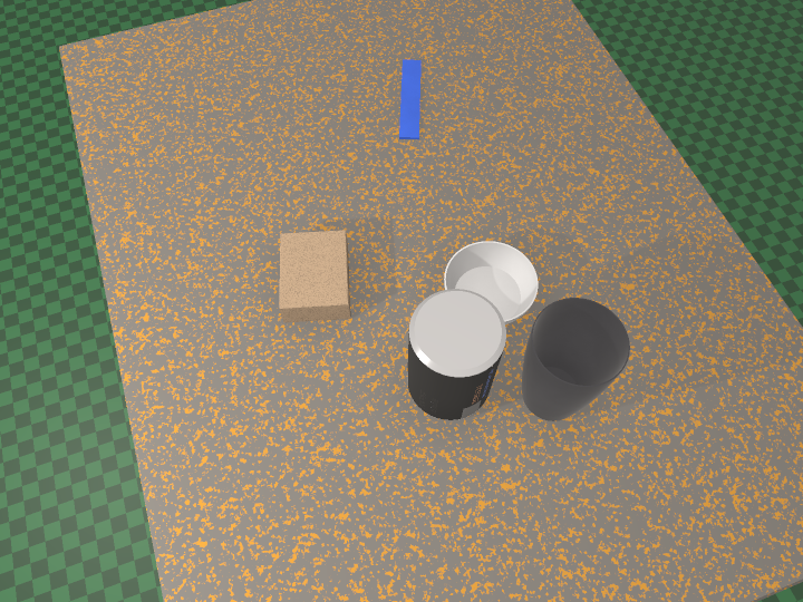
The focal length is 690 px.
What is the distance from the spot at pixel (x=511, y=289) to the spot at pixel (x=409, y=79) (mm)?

288mm

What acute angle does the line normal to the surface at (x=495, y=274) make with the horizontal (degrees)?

89°

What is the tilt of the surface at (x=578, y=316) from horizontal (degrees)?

87°

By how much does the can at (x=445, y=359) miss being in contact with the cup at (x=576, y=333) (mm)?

18mm

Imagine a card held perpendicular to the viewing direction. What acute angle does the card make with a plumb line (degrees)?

62°

